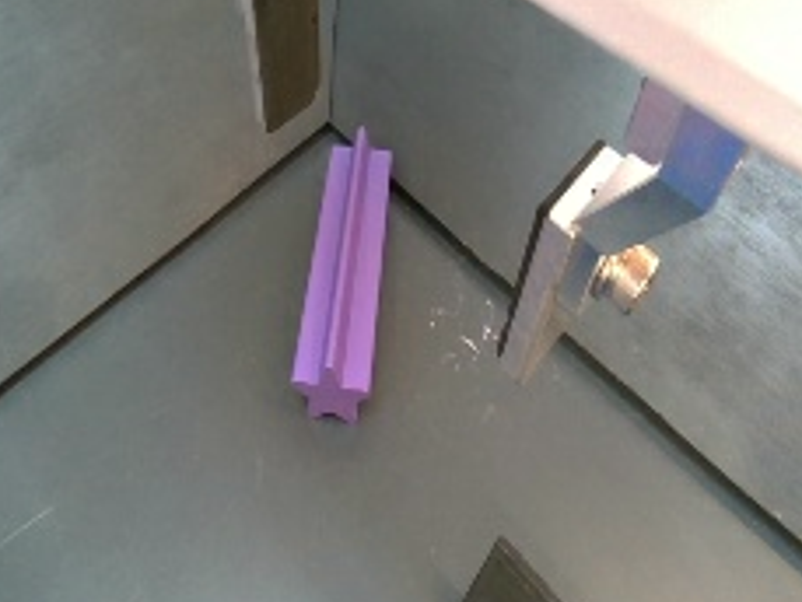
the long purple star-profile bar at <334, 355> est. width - 0.04 meters
